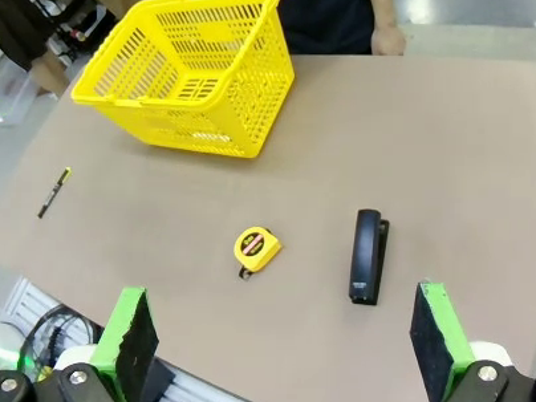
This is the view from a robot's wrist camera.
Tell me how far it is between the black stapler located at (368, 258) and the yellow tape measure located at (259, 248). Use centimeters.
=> About 17.2 centimeters, straight-line.
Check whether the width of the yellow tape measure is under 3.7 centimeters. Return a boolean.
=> false
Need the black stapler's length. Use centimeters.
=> Approximately 12.0 centimeters.
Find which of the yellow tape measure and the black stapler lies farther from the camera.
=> The yellow tape measure is more distant.
